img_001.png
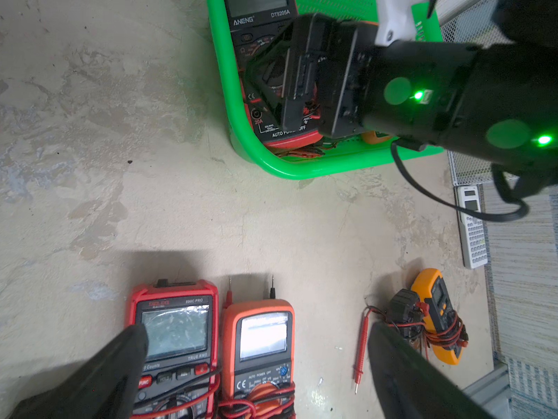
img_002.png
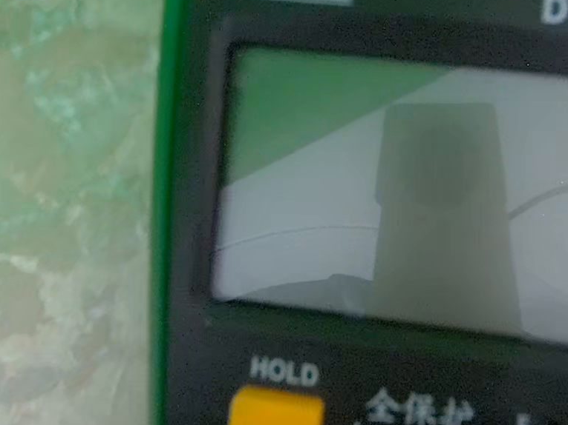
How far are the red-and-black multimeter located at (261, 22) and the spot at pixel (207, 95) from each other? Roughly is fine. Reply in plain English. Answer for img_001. Approximately 97 millimetres.
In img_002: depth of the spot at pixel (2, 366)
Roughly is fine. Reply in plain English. Depth: 134 millimetres.
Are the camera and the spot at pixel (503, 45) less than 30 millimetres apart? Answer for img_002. no
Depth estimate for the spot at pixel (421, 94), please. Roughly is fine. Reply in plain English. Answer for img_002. I'd estimate 68 millimetres.
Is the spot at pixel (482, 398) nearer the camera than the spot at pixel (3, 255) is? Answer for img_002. yes
